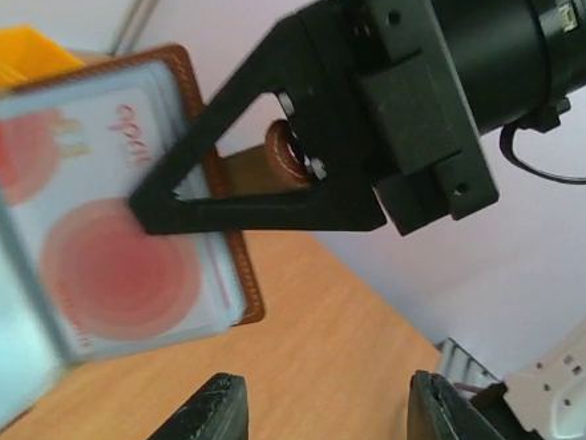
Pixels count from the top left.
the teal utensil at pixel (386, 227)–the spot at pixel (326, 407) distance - No teal utensil in this image
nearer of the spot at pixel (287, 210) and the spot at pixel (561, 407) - The spot at pixel (287, 210)
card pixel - (129, 267)
